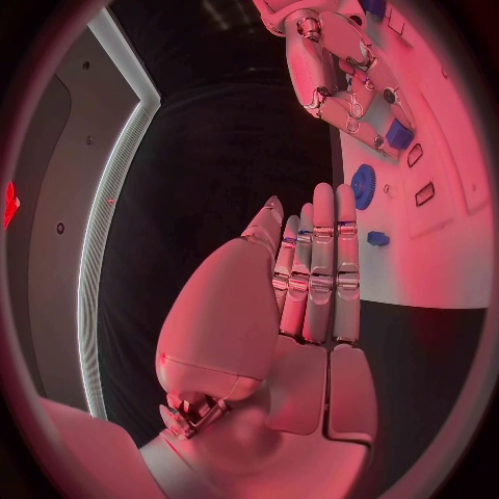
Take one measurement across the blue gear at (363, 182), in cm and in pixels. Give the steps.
Real size ≈ 6.0 cm
Endpoints: (363, 164), (363, 209)
Size in pixels = 209 - 164 = 45 px
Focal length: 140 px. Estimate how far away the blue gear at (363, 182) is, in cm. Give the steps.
Distance = focal length × real size / size in pixels = 140 × 6.0 / 45 = 18.7 cm
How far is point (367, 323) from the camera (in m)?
0.151
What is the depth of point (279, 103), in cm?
68.5
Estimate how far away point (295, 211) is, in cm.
61.5
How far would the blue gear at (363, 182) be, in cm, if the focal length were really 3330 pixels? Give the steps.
Distance = focal length × real size / size in pixels = 3330 × 6.0 / 45 = 444.0 cm
